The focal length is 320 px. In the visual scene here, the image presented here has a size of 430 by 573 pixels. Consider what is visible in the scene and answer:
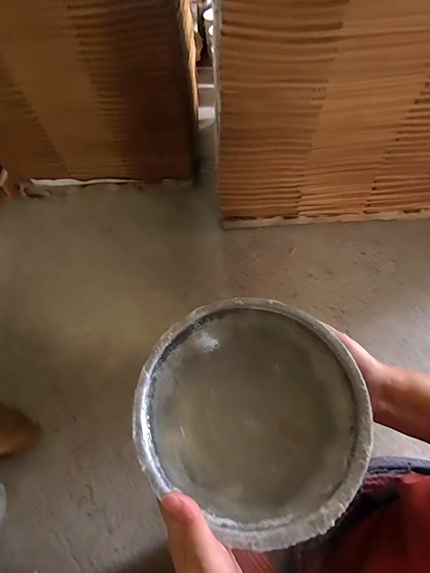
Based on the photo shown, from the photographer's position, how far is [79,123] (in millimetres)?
1722

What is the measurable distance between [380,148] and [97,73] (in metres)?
1.35

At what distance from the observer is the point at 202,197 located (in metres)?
2.03

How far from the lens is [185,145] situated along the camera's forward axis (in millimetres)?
1926

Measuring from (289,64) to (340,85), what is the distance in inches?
8.12

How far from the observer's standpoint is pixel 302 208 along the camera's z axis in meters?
1.67

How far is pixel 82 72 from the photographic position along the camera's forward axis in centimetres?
149.5

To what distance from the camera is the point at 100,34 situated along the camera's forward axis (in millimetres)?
1382

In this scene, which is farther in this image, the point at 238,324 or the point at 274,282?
the point at 274,282

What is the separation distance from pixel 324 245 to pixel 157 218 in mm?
1056

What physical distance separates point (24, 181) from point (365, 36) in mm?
1911

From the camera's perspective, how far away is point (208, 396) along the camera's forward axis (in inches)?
14.23

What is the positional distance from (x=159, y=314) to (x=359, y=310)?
96.8 centimetres

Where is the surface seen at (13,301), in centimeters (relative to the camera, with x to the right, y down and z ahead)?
(-106.6, 8.0, 166.8)

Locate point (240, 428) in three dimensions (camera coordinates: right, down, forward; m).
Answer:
(0.028, 0.155, 0.346)

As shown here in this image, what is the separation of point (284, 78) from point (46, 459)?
170.6 centimetres

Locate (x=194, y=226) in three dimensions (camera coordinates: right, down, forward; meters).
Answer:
(-0.137, -0.394, 2.070)

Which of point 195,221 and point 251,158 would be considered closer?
point 251,158

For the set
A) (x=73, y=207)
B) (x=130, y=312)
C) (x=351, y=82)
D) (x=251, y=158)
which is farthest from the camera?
(x=73, y=207)

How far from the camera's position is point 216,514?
271mm

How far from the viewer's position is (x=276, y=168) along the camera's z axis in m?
1.47

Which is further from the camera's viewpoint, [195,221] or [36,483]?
[195,221]

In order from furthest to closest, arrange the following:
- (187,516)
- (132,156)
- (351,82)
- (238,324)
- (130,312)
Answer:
(132,156)
(130,312)
(351,82)
(238,324)
(187,516)
